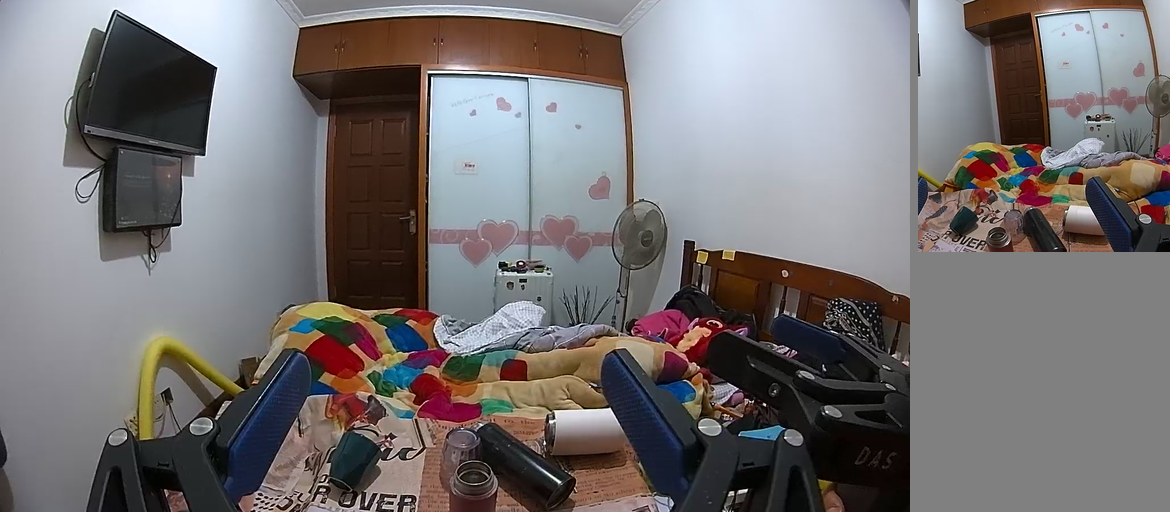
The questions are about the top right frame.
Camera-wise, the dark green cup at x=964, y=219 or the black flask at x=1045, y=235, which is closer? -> The black flask.
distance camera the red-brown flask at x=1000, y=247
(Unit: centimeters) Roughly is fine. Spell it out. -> Thirty-four centimetres.
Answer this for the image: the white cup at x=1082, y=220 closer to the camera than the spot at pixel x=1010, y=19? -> Yes.
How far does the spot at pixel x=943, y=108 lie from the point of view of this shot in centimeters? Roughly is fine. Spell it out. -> One hundred eighty-four centimetres.
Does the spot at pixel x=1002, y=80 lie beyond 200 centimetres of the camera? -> Yes.
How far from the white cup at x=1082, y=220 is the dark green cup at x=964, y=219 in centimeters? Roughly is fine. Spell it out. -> Thirty-six centimetres.
